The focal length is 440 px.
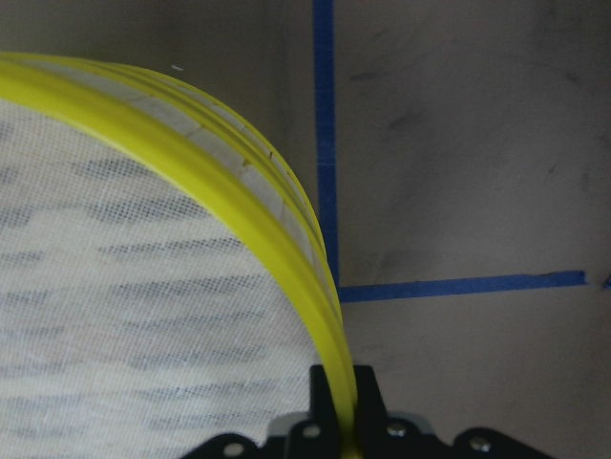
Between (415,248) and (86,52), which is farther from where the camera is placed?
(415,248)

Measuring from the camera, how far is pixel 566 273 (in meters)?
0.262

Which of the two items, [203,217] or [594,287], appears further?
[594,287]

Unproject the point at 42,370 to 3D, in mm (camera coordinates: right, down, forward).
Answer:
(-115, 62, 188)

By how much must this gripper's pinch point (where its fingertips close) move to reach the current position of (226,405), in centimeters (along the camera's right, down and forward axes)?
(-4.6, 1.5, 2.6)

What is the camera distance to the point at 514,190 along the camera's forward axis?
9.63 inches

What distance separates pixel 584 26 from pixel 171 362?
255 millimetres

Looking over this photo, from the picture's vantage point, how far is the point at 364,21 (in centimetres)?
21.4

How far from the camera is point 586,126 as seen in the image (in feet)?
0.776

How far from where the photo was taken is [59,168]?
156 millimetres

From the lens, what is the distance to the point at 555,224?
25.2 cm

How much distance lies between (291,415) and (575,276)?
214mm

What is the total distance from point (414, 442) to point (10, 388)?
0.573 ft

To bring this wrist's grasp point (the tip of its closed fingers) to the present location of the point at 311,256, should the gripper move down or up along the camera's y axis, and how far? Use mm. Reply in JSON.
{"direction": "up", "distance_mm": 51}

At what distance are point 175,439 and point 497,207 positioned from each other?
0.662 feet

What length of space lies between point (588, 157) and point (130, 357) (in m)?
0.253

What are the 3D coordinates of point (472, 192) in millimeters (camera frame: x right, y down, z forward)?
(89, -19, 244)

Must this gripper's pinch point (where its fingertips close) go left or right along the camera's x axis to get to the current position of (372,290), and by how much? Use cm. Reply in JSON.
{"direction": "right", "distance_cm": 2.5}

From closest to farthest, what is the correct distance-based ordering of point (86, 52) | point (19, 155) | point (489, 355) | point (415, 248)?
point (19, 155) < point (86, 52) < point (415, 248) < point (489, 355)

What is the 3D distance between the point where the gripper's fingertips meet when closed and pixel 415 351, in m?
0.126

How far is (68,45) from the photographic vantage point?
210mm

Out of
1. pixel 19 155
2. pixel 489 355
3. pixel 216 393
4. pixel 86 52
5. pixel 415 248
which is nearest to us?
pixel 19 155

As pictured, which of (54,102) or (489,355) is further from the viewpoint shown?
(489,355)

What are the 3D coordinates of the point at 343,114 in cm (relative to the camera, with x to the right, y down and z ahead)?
(1.6, -5.8, 22.7)

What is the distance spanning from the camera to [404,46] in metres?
0.219

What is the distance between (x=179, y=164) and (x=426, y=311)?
19.7cm

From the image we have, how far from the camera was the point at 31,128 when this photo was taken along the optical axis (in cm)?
14.8
